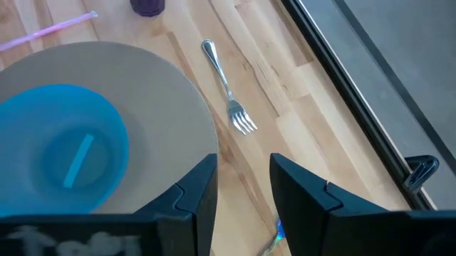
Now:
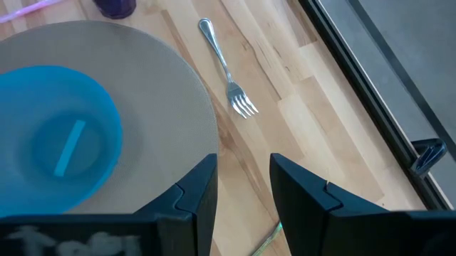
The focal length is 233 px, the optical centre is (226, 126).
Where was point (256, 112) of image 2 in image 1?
[255, 129]
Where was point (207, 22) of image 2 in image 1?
[210, 43]
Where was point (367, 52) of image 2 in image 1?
[365, 67]
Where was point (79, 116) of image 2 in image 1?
[88, 130]
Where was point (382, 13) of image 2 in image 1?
[380, 30]
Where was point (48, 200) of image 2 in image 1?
[56, 211]
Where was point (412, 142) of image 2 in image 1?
[406, 158]
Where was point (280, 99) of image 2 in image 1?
[278, 116]
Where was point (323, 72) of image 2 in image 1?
[319, 91]
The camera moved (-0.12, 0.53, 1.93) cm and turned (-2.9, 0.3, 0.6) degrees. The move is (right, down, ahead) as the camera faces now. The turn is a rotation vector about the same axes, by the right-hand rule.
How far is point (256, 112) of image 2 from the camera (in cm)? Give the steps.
Match in image 1: (255, 129)
Lens distortion: small
Without the rotation = (255, 129) rotated by (2.9, -0.3, -0.6) degrees = (254, 117)
Parallax in y = 117 - 112 = 5 px, too small to triangulate
Estimated depth ≈ 36.2 cm
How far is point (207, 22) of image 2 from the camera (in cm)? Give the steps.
Match in image 1: (210, 43)
Lens distortion: small
Without the rotation = (210, 43) rotated by (2.9, -0.3, -0.6) degrees = (207, 30)
Parallax in y = 30 - 22 = 8 px, too small to triangulate
Estimated depth ≈ 38.6 cm
